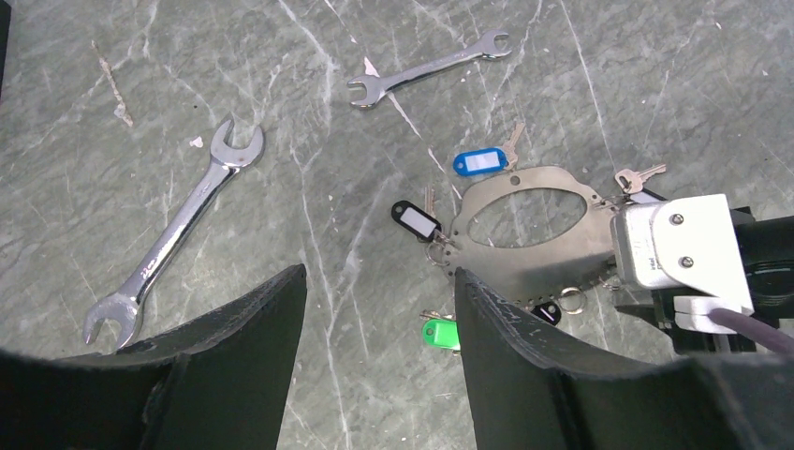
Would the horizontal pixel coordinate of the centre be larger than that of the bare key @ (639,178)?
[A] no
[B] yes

[A] no

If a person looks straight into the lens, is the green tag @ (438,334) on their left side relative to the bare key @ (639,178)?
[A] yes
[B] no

[B] no

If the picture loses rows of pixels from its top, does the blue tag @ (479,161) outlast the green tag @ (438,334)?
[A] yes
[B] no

[B] no

